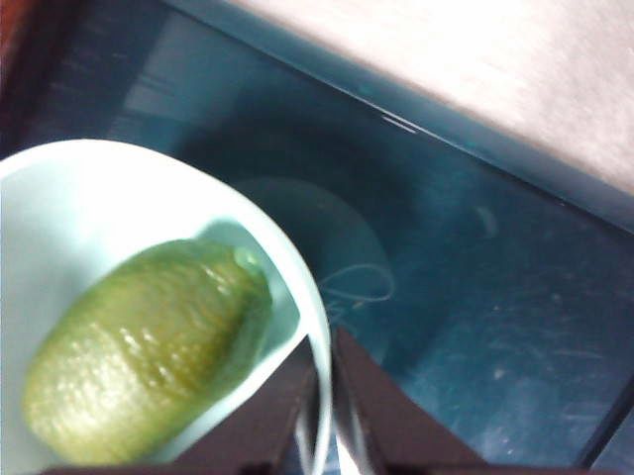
The spot at (32, 352) lies at roughly 0.14 metres from the camera.
The spot at (340, 219) is at a depth of 0.16 metres.
The spot at (440, 93) sits 0.15 metres from the camera.
Measured from the camera, the spot at (232, 63) is 0.16 metres away.
The z-distance from the camera to the spot at (60, 19) is 0.18 metres.
